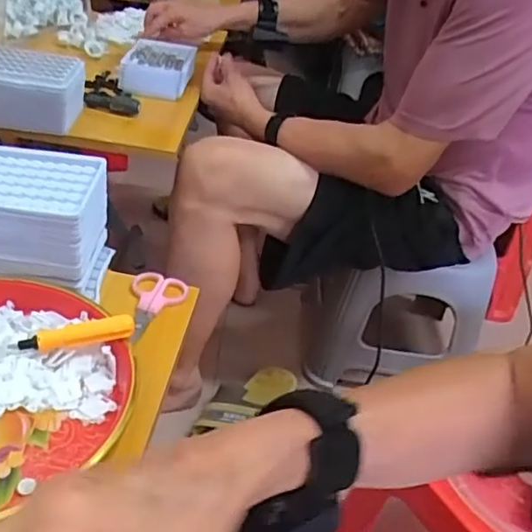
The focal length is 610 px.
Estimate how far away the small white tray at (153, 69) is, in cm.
97.6
